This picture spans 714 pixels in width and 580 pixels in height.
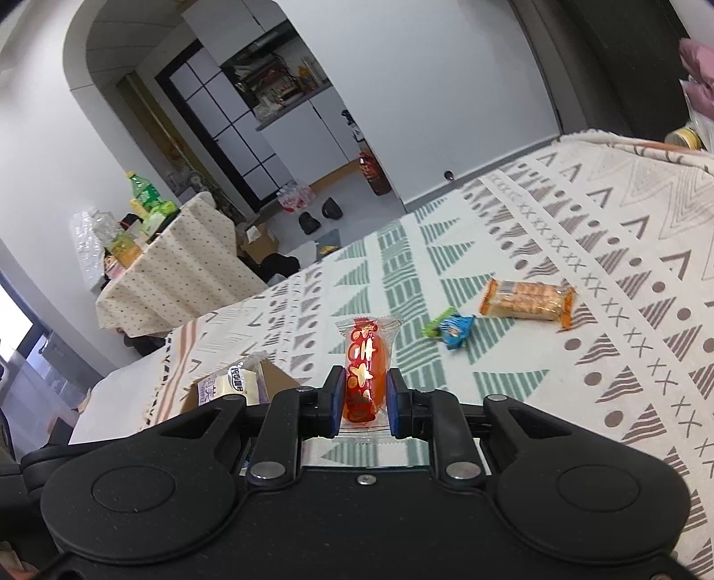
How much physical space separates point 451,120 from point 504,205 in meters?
1.060

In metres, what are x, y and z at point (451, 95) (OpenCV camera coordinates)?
(0.374, -0.866, 1.240)

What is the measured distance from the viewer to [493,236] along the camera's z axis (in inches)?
17.56

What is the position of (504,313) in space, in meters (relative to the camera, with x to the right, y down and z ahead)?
(0.149, 0.022, 0.339)

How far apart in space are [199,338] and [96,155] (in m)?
1.430

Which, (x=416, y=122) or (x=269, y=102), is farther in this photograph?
(x=269, y=102)

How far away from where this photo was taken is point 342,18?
101.0 cm

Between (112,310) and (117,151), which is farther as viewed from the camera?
(117,151)

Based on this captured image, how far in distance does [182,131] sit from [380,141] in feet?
8.155

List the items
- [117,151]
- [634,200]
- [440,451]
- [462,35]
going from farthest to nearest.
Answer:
[117,151], [462,35], [634,200], [440,451]

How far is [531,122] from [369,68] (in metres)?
0.789

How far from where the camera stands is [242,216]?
3212 millimetres

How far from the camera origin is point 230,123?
2705 millimetres

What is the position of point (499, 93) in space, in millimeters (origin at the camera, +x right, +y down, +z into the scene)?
(598, -902, 1216)

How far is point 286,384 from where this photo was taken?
370mm

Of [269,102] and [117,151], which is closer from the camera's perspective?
[117,151]

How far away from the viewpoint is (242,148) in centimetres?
288.0

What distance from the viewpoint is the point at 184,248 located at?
86.9cm

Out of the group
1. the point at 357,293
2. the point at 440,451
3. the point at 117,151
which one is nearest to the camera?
the point at 440,451

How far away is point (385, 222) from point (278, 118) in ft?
4.614

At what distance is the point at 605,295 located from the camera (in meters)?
0.283

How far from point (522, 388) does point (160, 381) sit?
804 mm

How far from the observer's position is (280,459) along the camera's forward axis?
59 millimetres
